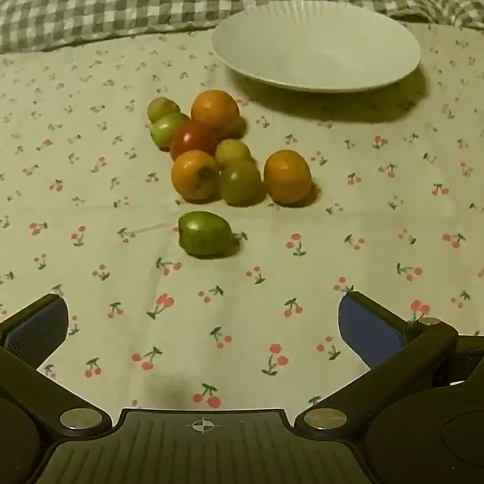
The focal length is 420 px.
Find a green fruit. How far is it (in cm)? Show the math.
Location: (205, 235)
Edges: (179, 234), (231, 231)
Size in the image = sqrt((231 - 179)^2 + (234 - 231)^2) = 52 px
Physical size ≈ 3.2 cm
Distance from the camera = focal length * physical size / size in the image = 420 * 3.2 / 52 = 25.8 cm
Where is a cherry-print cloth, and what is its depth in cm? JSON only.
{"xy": [469, 202], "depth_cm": 26.4}
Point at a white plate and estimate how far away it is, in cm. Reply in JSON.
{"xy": [314, 46], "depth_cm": 43.6}
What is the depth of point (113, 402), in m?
0.20
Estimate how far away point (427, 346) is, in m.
0.07
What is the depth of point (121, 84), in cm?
43.2
